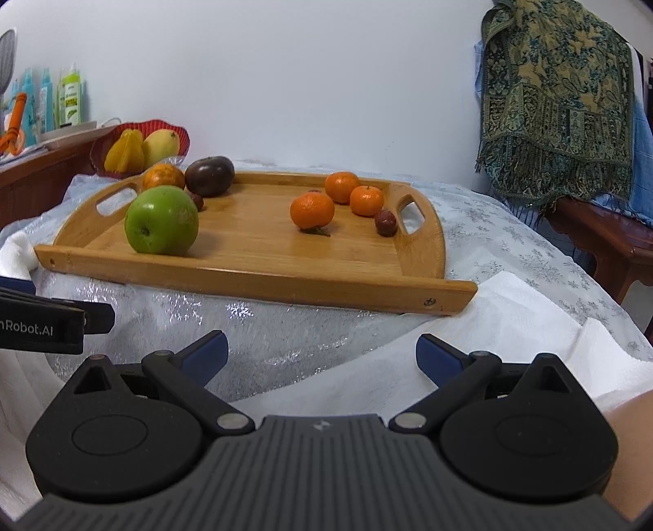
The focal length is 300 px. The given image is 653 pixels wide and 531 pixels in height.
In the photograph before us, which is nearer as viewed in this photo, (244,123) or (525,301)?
(525,301)

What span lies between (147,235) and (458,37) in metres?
0.820

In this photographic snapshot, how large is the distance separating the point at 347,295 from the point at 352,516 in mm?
158

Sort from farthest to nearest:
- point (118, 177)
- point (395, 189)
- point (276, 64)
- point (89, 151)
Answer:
point (276, 64)
point (89, 151)
point (118, 177)
point (395, 189)

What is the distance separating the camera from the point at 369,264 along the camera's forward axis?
23.8 centimetres

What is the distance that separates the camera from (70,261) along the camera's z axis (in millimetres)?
196

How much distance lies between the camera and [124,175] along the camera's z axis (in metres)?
0.450

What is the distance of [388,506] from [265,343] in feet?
0.473

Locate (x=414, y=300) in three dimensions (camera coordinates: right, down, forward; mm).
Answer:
(59, 26, 188)

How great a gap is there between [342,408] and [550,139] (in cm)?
79.5

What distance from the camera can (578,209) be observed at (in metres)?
0.499

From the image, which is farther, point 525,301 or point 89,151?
point 89,151

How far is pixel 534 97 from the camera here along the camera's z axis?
503mm

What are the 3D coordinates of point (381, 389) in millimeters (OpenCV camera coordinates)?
(31, 68, 148)

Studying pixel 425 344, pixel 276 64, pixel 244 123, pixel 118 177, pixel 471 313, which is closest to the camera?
pixel 425 344

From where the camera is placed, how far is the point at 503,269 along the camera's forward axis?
0.262 meters

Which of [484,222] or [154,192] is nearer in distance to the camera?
[154,192]

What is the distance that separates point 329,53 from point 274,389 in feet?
2.410

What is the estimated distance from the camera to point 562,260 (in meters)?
0.319

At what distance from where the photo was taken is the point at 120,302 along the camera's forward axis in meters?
0.188

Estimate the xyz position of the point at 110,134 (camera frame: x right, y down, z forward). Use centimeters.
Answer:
(-46.7, -27.6, 50.8)

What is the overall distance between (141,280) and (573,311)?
0.375 meters

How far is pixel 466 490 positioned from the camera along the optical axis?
0.035 meters
